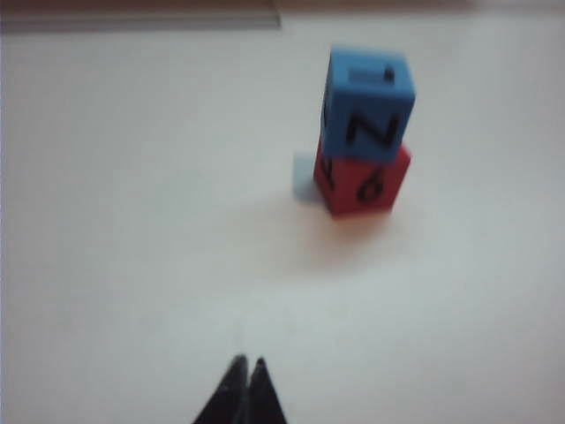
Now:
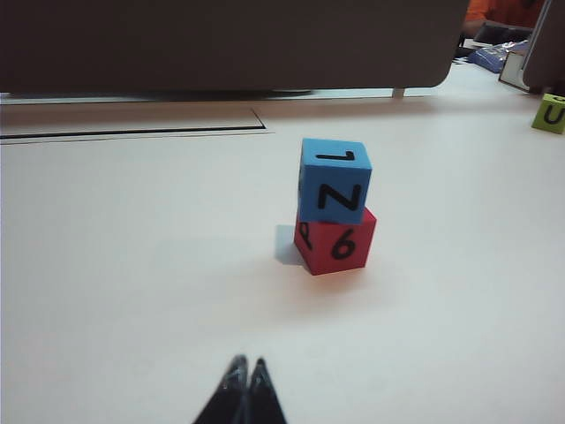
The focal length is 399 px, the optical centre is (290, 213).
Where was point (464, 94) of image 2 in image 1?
out of view
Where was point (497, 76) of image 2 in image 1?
out of view
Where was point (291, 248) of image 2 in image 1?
[311, 184]
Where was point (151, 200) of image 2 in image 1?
[149, 113]
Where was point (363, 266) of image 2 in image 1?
[390, 209]
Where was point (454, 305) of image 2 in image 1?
[490, 259]
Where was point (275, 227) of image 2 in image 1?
[293, 157]
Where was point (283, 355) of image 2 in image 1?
[296, 313]
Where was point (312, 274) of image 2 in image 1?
[333, 217]
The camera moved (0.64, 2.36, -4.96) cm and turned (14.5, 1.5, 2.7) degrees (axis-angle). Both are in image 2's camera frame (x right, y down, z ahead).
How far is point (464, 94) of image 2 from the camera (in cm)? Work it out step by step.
In image 1: out of view, so can't triangulate
Depth ≈ 88.9 cm
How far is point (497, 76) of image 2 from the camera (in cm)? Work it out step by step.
In image 1: out of view, so can't triangulate
Depth ≈ 107.0 cm
